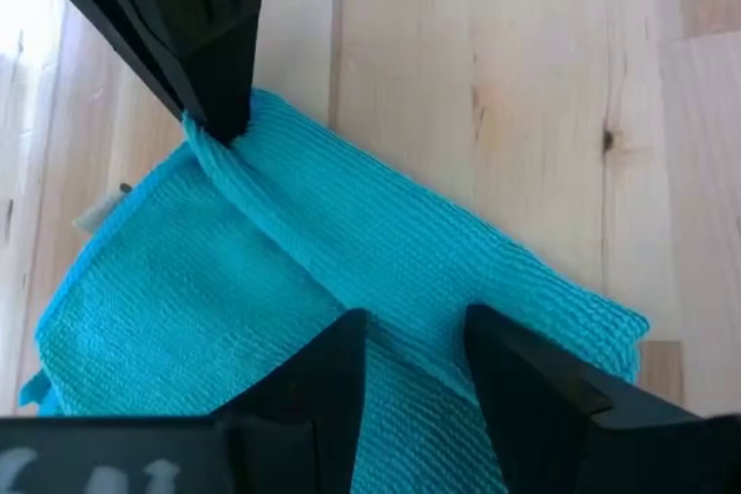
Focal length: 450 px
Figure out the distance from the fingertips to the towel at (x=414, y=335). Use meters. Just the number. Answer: 0.002
